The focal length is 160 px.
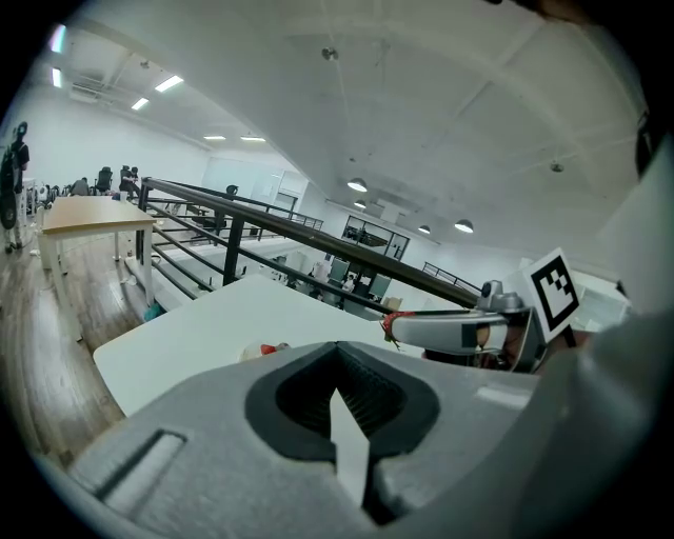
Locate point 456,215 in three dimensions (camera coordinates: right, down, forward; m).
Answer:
(4.440, -1.879, 4.845)

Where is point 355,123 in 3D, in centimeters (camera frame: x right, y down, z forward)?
(47.4, -331.9, 293.9)

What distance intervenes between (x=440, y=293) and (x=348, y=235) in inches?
285.09

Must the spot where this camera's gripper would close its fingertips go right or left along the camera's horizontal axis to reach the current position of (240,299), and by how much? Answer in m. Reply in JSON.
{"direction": "left", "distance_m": 0.305}

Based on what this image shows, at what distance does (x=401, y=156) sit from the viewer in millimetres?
3506

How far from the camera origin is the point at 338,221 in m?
7.616

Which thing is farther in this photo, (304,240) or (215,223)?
(215,223)

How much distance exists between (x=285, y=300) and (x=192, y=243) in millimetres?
2854

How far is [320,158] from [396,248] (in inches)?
212.82

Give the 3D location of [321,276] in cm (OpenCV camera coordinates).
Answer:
(-71.1, 52.5, 846.3)

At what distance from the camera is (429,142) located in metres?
2.679

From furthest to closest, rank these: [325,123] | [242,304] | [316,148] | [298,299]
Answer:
1. [316,148]
2. [325,123]
3. [298,299]
4. [242,304]

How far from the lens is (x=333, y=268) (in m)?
8.763

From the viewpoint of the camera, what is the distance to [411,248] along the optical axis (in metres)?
7.530

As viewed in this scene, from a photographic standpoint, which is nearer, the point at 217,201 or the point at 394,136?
the point at 217,201

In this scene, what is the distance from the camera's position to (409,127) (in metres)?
2.527

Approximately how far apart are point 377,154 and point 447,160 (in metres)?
1.831

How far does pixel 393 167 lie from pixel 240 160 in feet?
17.307

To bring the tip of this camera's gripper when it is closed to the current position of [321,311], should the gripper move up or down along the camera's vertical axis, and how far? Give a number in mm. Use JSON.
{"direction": "down", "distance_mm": 112}

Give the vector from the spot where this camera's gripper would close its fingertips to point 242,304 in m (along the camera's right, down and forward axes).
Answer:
(-0.286, 0.062, 0.325)

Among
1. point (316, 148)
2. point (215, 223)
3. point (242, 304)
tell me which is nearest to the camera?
point (242, 304)

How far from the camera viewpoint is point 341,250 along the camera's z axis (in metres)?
0.678

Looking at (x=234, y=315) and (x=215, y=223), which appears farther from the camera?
(x=215, y=223)

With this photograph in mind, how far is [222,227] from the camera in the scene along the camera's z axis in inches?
94.86

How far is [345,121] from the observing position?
294.9 cm

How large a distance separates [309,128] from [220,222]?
2.778 meters

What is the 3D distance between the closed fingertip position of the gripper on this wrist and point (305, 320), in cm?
40.8
